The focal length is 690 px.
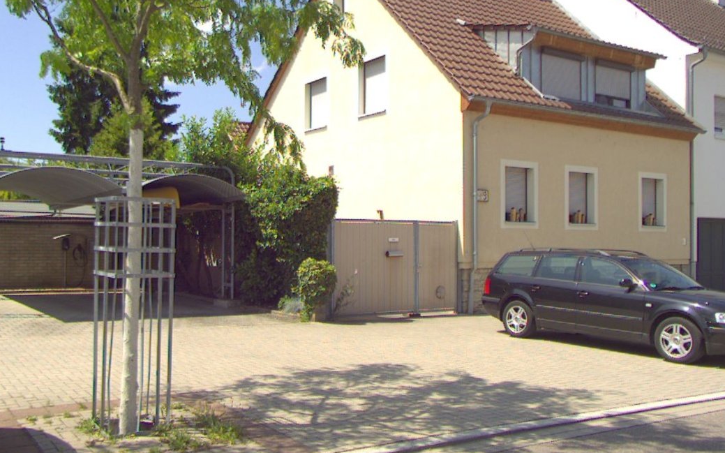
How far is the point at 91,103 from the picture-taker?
42629mm

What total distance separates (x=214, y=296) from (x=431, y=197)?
18.7 feet

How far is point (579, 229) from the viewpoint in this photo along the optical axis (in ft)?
62.2

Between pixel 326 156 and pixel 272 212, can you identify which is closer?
pixel 272 212

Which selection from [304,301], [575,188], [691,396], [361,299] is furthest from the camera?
[575,188]

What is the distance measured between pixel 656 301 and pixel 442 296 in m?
6.38

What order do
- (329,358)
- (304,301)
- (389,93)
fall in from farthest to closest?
(389,93) → (304,301) → (329,358)

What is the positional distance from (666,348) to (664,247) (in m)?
12.1

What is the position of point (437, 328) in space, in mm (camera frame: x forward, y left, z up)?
(12569, -1292, -1751)

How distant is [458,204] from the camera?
1632 cm

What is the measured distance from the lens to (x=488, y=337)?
11.6 metres

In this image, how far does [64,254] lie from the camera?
18410 mm

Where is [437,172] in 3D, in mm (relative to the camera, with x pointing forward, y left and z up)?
(16821, -1731, 1246)

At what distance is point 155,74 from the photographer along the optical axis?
5616 mm

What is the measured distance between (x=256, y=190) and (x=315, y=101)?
747 cm

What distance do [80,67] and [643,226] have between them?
18.2 meters

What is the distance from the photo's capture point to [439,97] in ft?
55.1

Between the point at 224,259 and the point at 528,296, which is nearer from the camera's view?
the point at 528,296

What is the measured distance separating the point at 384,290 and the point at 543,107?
239 inches

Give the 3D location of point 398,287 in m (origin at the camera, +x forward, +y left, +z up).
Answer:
(15.30, -0.73, -1.29)

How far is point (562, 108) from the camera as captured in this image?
58.7ft

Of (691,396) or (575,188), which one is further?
(575,188)

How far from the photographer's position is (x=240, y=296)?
49.9 ft
